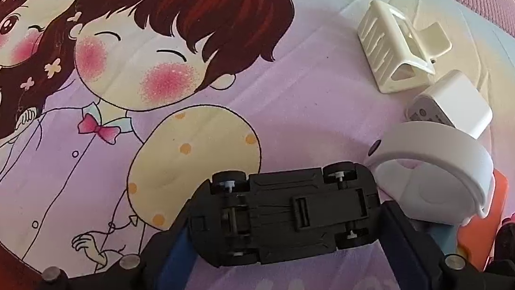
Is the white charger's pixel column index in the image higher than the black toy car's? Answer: yes
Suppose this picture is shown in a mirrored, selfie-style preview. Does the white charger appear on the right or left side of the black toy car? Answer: left
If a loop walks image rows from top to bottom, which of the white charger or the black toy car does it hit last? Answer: the black toy car
